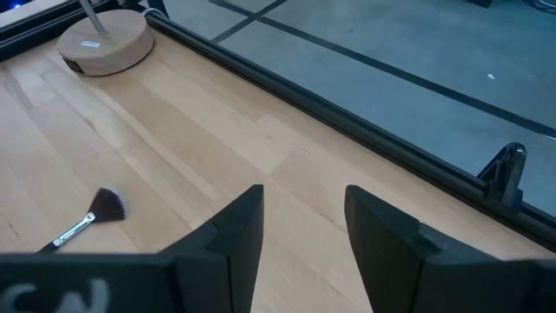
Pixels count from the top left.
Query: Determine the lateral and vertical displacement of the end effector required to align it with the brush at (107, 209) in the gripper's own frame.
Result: Left 18.8 cm, down 9.9 cm.
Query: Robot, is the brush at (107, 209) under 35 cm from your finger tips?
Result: Yes.
